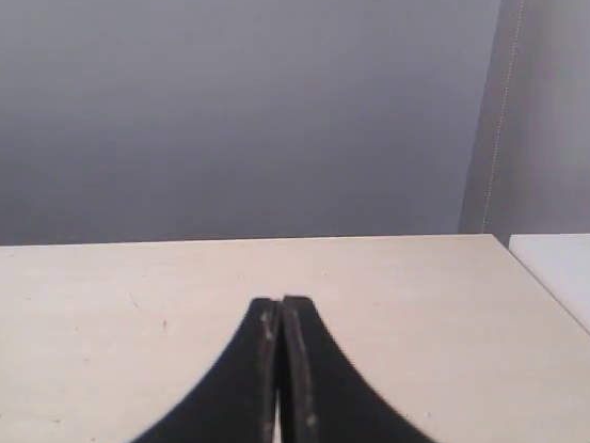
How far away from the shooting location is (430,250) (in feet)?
2.340

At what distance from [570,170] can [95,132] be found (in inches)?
31.26

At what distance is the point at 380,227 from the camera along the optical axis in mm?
1007

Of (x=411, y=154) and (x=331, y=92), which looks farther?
(x=411, y=154)

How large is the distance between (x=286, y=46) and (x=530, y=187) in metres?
0.509

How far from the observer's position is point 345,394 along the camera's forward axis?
7.9 centimetres

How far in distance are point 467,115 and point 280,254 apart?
46.5cm

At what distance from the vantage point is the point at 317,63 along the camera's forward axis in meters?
0.850

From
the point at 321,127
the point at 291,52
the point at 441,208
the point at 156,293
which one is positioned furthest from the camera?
the point at 441,208

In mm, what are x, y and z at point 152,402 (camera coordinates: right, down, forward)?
(-123, 155, 462)

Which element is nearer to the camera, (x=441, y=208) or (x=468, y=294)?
(x=468, y=294)

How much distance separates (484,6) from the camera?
2.795 feet

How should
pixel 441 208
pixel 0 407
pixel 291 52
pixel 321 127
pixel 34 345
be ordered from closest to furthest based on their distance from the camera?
1. pixel 0 407
2. pixel 34 345
3. pixel 291 52
4. pixel 321 127
5. pixel 441 208

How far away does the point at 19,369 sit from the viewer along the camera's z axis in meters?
0.493

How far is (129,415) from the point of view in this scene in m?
0.449

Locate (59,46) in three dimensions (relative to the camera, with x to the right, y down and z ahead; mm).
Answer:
(-360, -267, 790)

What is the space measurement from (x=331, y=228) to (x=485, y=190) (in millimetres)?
304

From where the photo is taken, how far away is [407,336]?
55.1cm

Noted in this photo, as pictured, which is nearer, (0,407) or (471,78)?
(0,407)

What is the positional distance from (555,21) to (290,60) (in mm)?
432

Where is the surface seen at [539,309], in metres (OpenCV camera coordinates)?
(0.271, 0.097, 0.601)

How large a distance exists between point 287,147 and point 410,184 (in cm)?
24.3

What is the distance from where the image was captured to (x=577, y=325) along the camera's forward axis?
575mm
